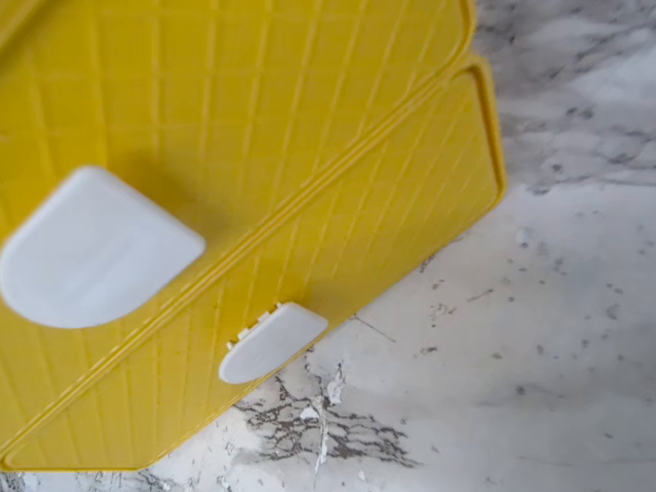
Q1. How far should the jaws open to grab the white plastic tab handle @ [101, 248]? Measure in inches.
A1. 1.4

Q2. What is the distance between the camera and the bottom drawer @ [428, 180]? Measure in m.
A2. 0.142

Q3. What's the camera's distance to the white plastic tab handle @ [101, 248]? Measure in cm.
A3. 9.4

